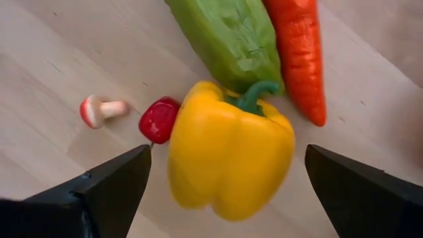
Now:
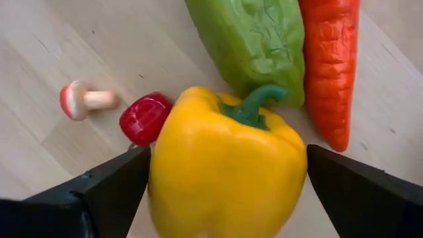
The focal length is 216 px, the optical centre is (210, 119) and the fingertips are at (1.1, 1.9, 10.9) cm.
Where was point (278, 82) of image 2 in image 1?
[260, 77]
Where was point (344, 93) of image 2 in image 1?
[316, 77]
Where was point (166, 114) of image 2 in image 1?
[175, 113]
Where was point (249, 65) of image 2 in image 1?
[234, 65]
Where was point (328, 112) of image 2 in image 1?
[305, 94]
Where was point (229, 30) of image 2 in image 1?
[214, 39]
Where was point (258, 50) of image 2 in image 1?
[239, 53]
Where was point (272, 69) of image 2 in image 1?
[253, 66]
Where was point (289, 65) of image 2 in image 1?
[266, 62]
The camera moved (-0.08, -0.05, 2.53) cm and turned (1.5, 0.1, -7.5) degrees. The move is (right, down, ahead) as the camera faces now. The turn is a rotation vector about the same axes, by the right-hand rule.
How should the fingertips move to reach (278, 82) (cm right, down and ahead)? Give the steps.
Match in image 1: (260, 77)
Lens distortion: small
Corrected for the turn = (260, 77) rotated by (-1.5, -0.1, 7.5) degrees = (264, 90)
Disparity in x = 264 - 278 = -14 px
Pixels from centre = 264 - 210 = 54 px
Depth = (focal length × move right - pixels from centre × move ahead) / disparity = (216 × (-0.08) - 54 × 2.53) / (-14) = (-17.28 - 136.62) / (-14) = -153.9 / (-14) = 11.0 cm
Right of the camera = (x - centre x) × depth / focal length = (278 - 210) × 11.0 / 216 = 3.5 cm
Down from the camera = (y - centre y) × depth / focal length = (82 - 119) × 11.0 / 216 = -1.9 cm
Offset = (right, down, depth) - fingertips = (3.5, -1.9, 11.0) - (1.1, 1.9, 10.9) = (2.4, -3.8, 0.1) cm
If I closed now, would that point be between the fingertips? no
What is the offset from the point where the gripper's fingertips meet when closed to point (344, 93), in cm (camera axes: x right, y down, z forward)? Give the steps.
Match in image 1: (316, 77)
Lens distortion: small
Corrected for the turn = (316, 77) rotated by (-1.5, -0.1, 7.5) degrees = (319, 97)
Disparity in x = 319 - 344 = -25 px
Pixels from centre = 319 - 210 = 109 px
Depth = (focal length × move right - pixels from centre × move ahead) / disparity = (216 × (-0.08) - 109 × 2.53) / (-25) = (-17.28 - 275.77) / (-25) = -293.05 / (-25) = 11.7 cm
Right of the camera = (x - centre x) × depth / focal length = (344 - 210) × 11.7 / 216 = 7.3 cm
Down from the camera = (y - centre y) × depth / focal length = (93 - 119) × 11.7 / 216 = -1.4 cm
Offset = (right, down, depth) - fingertips = (7.3, -1.4, 11.7) - (1.1, 1.9, 10.9) = (6.2, -3.3, 0.8) cm
If I closed now, would that point be between the fingertips? no
